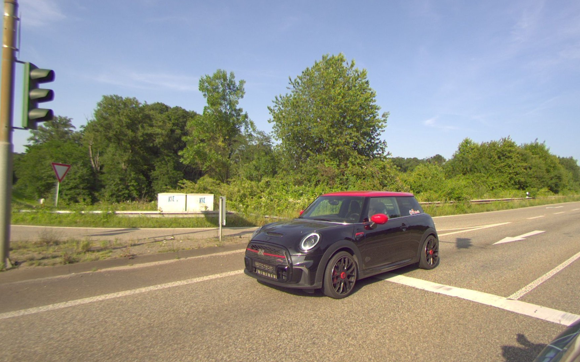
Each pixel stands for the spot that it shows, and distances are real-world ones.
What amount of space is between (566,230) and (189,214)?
1546 cm

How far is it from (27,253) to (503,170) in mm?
47253

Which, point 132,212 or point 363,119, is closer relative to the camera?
point 132,212

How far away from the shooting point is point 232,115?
2200cm

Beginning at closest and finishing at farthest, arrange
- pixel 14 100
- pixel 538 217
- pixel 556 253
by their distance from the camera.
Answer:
pixel 14 100
pixel 556 253
pixel 538 217

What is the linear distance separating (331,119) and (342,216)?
56.2 feet

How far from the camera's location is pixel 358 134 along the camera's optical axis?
818 inches

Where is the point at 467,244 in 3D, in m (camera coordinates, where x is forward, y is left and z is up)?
(8.92, -4.82, -1.65)

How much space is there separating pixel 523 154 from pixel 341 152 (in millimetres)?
33543

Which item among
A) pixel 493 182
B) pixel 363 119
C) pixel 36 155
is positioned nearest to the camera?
pixel 363 119

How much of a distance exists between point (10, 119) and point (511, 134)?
165 ft

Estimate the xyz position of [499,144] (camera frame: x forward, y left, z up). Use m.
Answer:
(42.54, -27.08, 4.56)

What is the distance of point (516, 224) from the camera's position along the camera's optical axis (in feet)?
47.1

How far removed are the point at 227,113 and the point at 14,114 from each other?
57.9 ft

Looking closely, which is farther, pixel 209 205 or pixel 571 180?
pixel 571 180

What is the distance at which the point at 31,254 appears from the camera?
278 inches

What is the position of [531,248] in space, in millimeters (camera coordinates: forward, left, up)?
(8361, -6146, -1647)

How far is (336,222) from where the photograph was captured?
16.7 ft

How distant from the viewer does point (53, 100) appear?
6.35 metres

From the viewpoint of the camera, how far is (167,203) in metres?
17.0

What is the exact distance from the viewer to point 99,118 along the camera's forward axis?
7558cm

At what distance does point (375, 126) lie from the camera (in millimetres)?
24344
